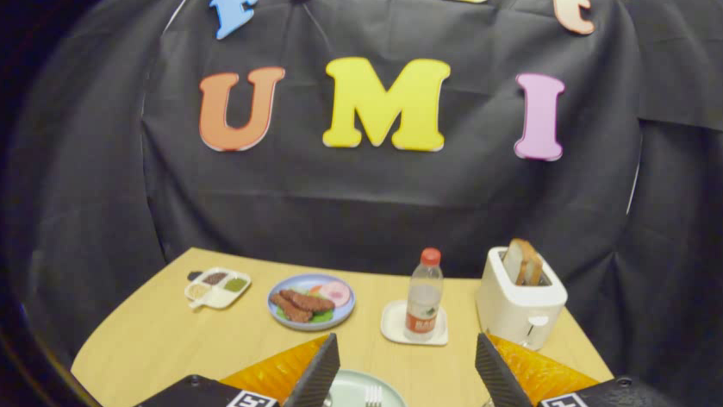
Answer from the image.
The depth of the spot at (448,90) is 26.6 in.
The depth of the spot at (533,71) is 23.8 in.
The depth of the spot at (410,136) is 28.7 in.
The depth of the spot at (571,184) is 26.5 in.
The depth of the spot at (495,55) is 24.4 in.
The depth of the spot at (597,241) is 26.2 in.
